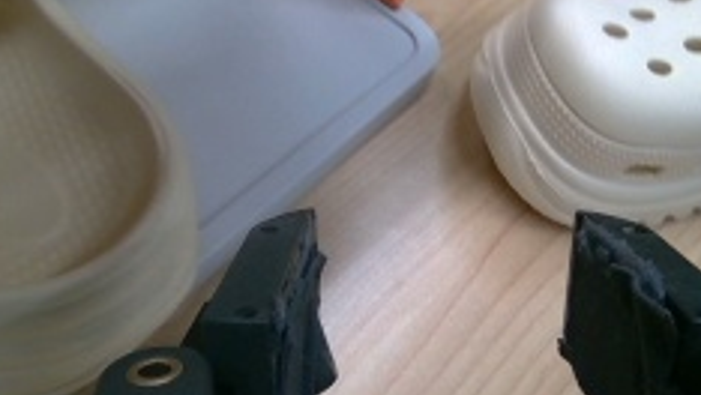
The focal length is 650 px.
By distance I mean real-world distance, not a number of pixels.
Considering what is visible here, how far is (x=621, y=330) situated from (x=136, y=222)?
0.351 ft

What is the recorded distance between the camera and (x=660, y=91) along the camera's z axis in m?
0.21

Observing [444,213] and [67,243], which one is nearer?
[67,243]

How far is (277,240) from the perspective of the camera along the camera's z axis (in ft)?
0.32

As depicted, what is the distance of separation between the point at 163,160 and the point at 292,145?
0.268 feet

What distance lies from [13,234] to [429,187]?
14.3cm

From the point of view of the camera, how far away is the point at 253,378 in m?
0.08

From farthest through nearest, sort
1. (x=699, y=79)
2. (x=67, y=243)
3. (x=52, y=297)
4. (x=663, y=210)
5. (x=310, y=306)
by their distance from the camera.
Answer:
1. (x=663, y=210)
2. (x=699, y=79)
3. (x=67, y=243)
4. (x=52, y=297)
5. (x=310, y=306)

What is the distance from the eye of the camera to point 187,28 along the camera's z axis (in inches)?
10.01

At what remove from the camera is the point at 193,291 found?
0.20m

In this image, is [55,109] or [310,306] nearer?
[310,306]

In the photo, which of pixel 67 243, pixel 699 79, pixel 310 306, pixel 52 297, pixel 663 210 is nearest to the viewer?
pixel 310 306

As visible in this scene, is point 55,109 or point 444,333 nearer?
point 55,109

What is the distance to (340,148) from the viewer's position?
24.0 cm

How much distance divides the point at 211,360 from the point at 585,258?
5.7 cm

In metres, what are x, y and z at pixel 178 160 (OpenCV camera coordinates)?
(-0.041, -0.009, 0.158)

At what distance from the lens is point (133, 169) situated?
167 millimetres

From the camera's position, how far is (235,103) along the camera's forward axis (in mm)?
239

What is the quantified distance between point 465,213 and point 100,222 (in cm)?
13.2

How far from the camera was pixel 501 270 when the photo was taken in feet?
0.77

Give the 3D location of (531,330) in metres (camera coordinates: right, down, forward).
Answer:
(0.064, 0.047, 0.222)

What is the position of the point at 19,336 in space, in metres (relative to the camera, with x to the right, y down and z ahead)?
(-0.069, 0.029, 0.137)
